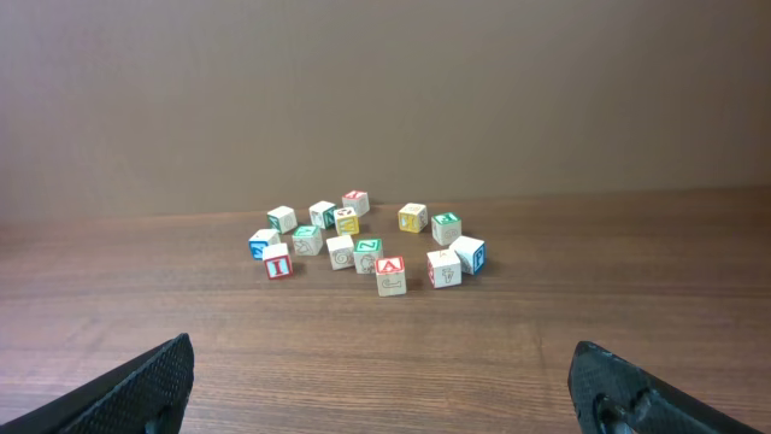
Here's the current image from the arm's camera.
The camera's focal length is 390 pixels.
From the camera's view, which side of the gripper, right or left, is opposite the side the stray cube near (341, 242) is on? right
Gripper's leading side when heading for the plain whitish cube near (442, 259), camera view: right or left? right
